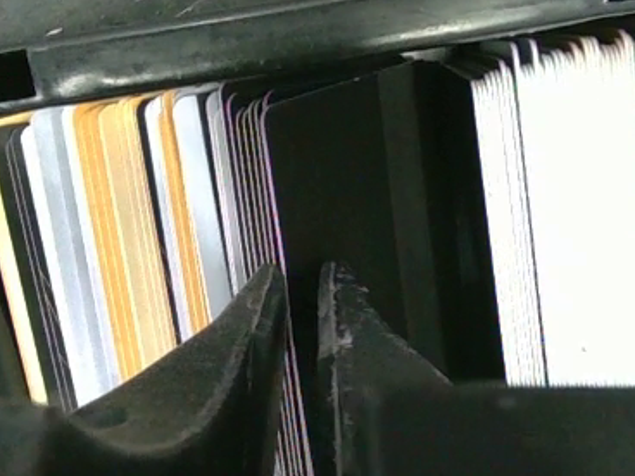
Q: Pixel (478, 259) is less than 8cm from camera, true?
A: No.
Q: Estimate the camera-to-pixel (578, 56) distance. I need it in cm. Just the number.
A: 12.9
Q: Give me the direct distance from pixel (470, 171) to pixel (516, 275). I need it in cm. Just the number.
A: 2.1
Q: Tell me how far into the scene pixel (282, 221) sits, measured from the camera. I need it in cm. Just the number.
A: 15.6
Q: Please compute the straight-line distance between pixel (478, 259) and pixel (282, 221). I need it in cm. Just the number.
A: 4.1
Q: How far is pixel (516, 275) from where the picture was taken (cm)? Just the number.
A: 14.0
